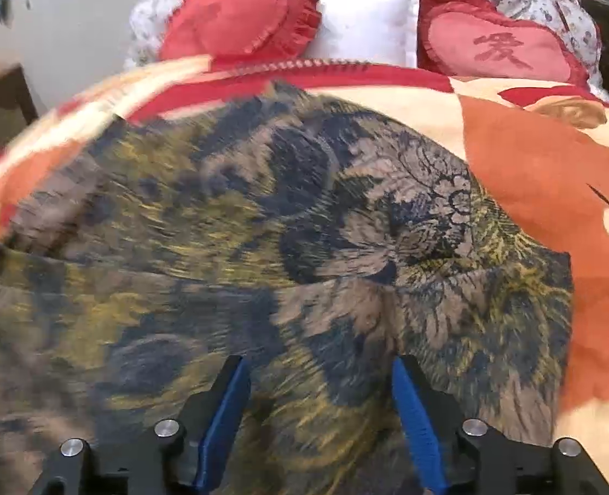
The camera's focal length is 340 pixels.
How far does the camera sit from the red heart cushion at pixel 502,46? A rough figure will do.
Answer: Its depth is about 52 centimeters.
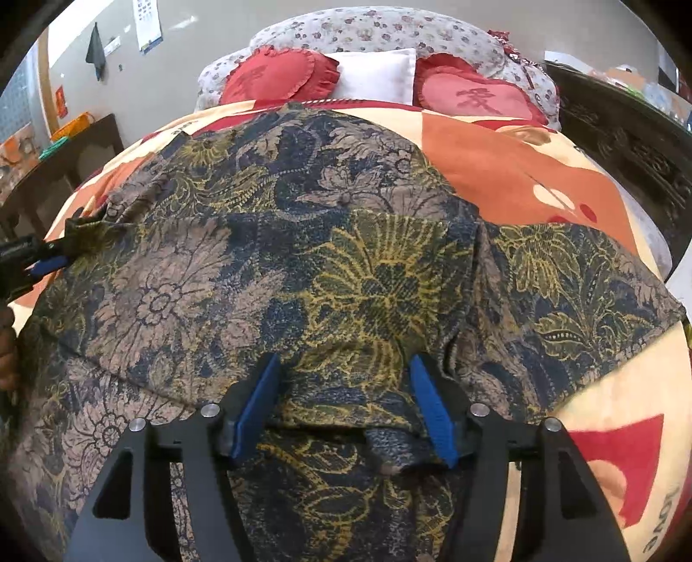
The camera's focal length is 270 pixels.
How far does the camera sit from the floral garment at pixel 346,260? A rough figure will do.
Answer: Its depth is about 13 centimeters.
